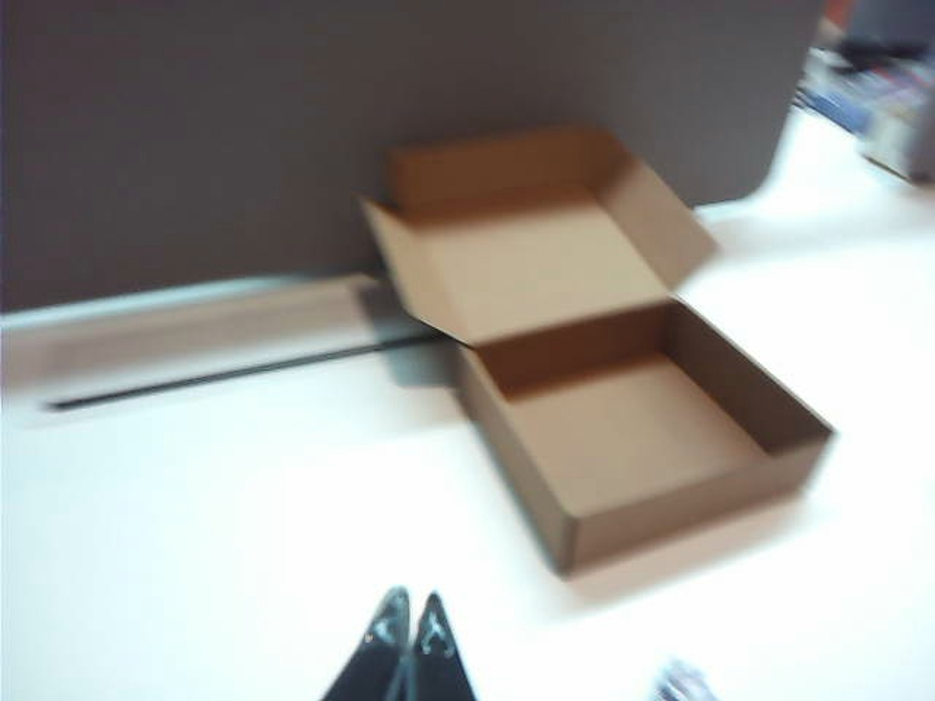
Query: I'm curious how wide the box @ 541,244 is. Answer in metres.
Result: Best guess: 0.259 metres.
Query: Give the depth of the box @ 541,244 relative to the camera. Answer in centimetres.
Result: Depth: 63.7 centimetres.
